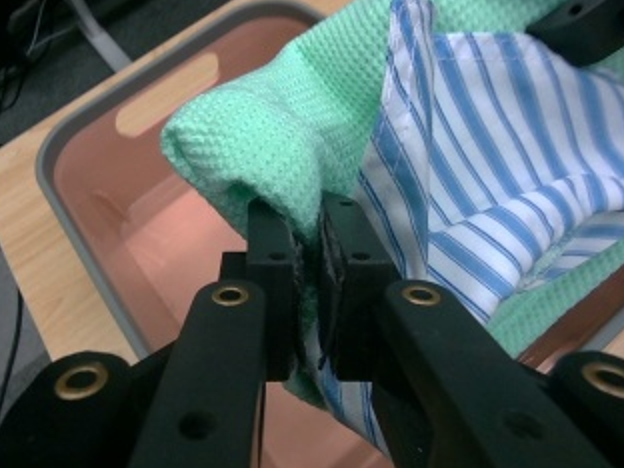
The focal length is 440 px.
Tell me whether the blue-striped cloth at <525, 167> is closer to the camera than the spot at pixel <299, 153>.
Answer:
Nope.
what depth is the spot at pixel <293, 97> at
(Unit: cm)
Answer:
Around 11.6 centimeters.
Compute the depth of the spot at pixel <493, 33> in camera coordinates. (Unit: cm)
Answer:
Around 12.5 centimeters.
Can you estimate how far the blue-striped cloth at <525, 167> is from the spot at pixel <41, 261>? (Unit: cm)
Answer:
Around 32.1 centimeters.
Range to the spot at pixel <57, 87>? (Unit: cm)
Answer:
Around 144.2 centimeters.
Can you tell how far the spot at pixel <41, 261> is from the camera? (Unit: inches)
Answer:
Around 12.1 inches.
